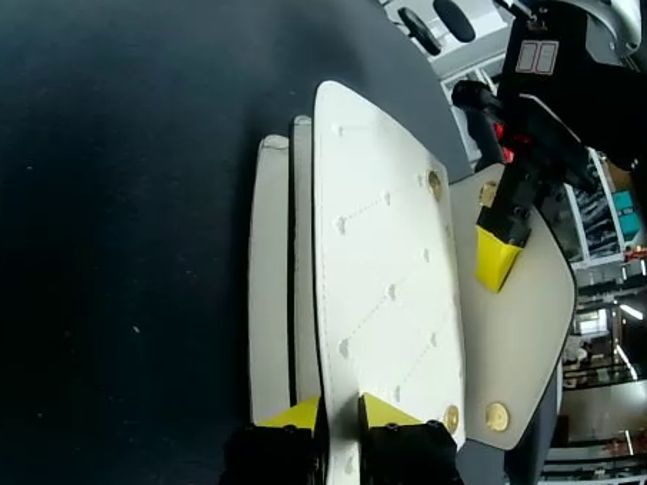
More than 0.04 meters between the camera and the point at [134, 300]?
yes

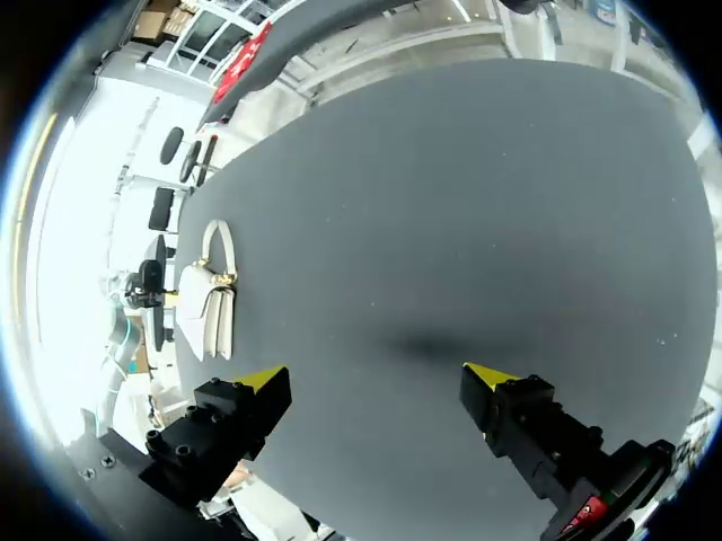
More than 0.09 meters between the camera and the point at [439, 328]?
yes

